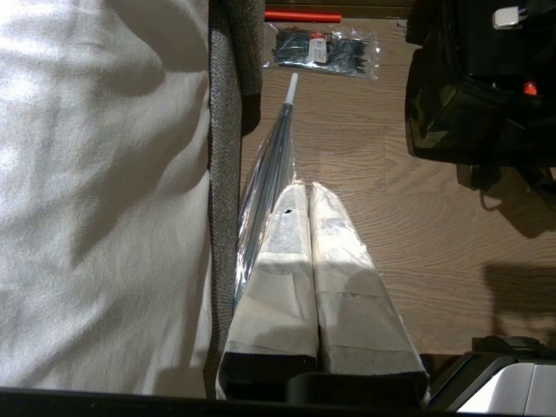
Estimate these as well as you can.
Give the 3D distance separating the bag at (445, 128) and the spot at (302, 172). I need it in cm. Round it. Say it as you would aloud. twenty-four centimetres
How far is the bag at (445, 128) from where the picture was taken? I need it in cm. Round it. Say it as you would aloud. sixty centimetres
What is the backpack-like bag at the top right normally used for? It is used for carrying and storing belongings.
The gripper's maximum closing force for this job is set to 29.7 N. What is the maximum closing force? The maximum closing force is 29.7 N.
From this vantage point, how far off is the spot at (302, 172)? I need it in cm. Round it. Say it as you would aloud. sixty-seven centimetres
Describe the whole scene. The view looks down at a wood-look floor beside a white fabric-covered surface with a grey upholstered edge. Two long gripper fingers wrapped in pale material reach in from the bottom, next to a long, narrow item that looks like a folded umbrella. A clear packet of dark items lies near the top, with a dark bag at the top right.
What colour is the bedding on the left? White.
